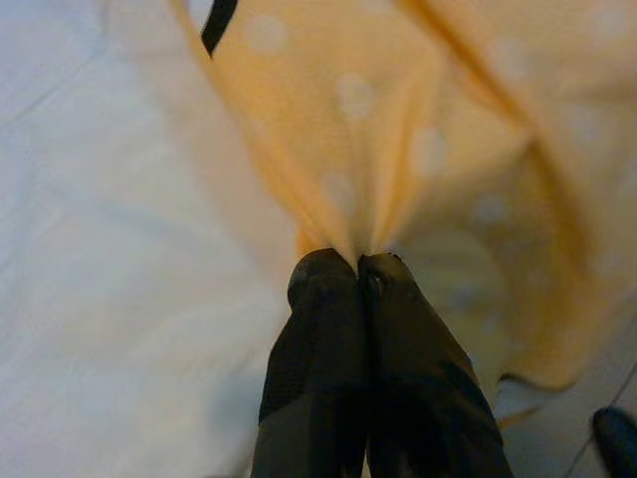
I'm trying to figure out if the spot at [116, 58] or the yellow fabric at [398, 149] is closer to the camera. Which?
the yellow fabric at [398, 149]
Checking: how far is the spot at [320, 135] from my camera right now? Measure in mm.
Approximately 92 millimetres.
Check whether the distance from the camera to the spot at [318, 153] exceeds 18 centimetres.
no
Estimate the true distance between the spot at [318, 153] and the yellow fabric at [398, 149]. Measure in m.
My estimate is 0.018 metres.
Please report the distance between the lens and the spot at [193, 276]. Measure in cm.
Somewhere near 12.8 centimetres.
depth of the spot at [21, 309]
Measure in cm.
Depth: 13.0 centimetres.
